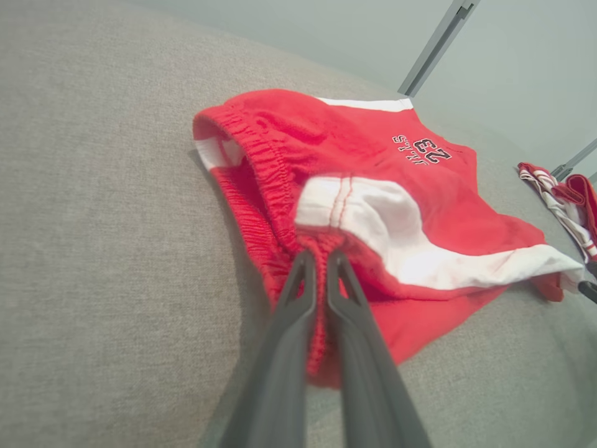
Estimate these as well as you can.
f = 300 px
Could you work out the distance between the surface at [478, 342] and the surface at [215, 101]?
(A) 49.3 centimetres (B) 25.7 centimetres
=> B
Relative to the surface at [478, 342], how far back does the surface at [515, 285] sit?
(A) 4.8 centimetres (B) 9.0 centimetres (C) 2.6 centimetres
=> A
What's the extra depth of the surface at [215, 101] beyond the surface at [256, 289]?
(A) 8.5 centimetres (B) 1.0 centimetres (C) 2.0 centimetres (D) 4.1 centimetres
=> A
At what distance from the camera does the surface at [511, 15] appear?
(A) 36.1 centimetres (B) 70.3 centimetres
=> B
